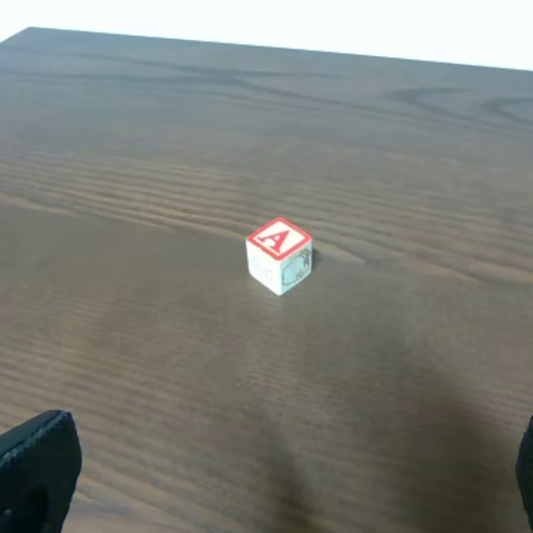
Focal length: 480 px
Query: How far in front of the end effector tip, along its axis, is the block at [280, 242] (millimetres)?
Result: around 195 millimetres
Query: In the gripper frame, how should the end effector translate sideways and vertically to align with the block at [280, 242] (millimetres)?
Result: left 9 millimetres / down 41 millimetres
